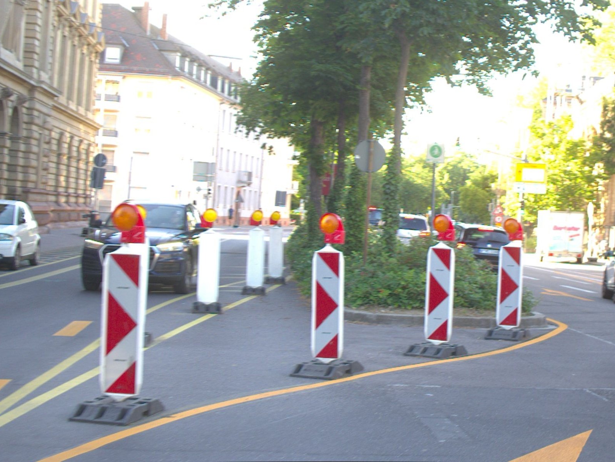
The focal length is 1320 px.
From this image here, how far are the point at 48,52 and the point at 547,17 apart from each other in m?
32.4

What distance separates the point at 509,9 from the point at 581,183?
54516mm

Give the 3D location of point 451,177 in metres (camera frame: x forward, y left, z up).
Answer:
(27.58, -3.01, 1.11)

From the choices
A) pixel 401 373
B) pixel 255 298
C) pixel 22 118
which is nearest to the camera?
pixel 401 373

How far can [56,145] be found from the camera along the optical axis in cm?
5257

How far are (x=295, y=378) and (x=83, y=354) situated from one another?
235 centimetres

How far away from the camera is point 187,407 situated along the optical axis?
986cm

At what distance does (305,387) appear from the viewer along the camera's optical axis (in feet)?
37.7

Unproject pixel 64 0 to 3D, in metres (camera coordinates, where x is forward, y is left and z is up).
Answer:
(52.46, 9.67, 9.08)

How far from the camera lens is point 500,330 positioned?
16.6 m

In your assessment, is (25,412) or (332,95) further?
(332,95)

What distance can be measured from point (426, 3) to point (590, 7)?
3.20 metres

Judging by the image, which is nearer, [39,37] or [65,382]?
[65,382]

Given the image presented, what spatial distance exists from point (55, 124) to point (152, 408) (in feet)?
143

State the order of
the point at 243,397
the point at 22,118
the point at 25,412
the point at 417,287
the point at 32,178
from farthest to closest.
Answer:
1. the point at 32,178
2. the point at 22,118
3. the point at 417,287
4. the point at 243,397
5. the point at 25,412

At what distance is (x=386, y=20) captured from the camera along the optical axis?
73.7 ft

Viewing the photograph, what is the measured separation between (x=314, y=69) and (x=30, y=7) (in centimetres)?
1735

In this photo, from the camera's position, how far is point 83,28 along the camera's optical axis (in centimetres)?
6333

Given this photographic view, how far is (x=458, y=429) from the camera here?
9.56 meters

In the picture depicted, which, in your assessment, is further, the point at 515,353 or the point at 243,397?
the point at 515,353

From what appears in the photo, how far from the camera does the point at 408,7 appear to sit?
1845cm

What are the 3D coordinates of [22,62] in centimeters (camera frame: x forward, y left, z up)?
(4356, 941, 552)

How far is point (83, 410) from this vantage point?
31.5 feet
